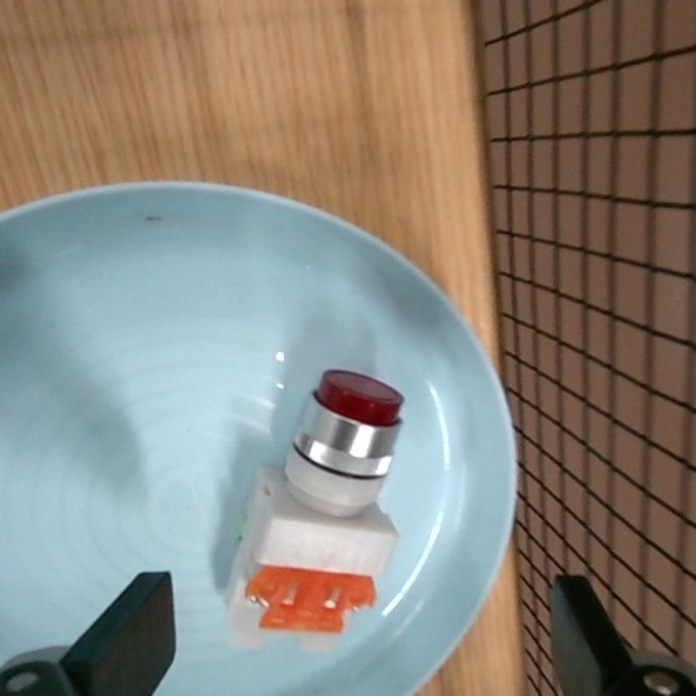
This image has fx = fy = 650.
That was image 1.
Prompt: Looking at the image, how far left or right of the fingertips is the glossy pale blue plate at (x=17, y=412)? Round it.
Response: The horizontal offset in the image from the tool tip to the glossy pale blue plate at (x=17, y=412) is 4 in left.

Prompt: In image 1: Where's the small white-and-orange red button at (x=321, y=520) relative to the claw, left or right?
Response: To reach the small white-and-orange red button at (x=321, y=520), the hand has to go left.

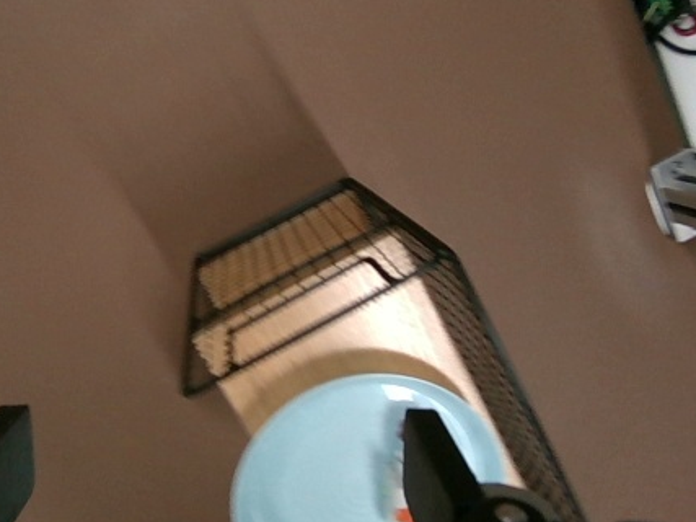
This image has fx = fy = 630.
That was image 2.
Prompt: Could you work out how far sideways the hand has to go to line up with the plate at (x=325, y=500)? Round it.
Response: Measured left/right from the fingertips, the plate at (x=325, y=500) sits 2 in right.

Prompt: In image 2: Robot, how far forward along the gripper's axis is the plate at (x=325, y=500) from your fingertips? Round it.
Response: The approach depth from the fingertips to the plate at (x=325, y=500) is about 10 in.

